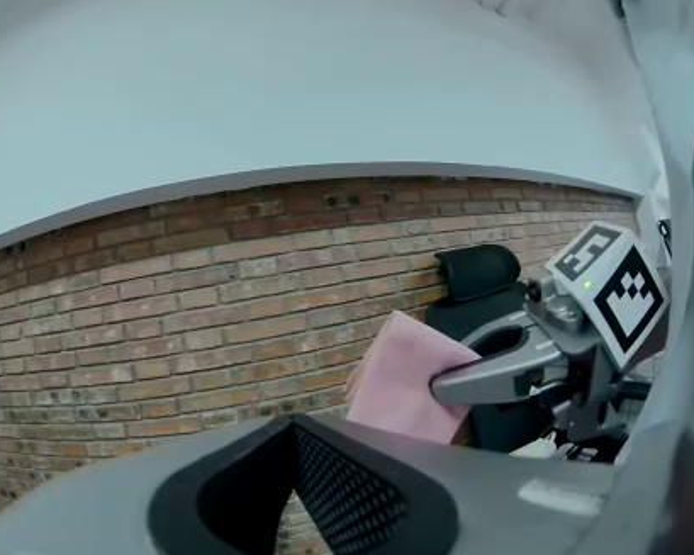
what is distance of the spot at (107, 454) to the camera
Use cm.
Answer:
Approximately 45.2cm
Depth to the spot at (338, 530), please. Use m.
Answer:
Approximately 0.067m
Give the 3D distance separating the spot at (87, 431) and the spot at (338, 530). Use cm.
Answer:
Approximately 93.1cm
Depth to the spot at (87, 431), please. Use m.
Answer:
Approximately 0.439m
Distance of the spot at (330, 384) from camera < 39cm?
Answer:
No
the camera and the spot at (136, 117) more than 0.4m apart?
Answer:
Yes
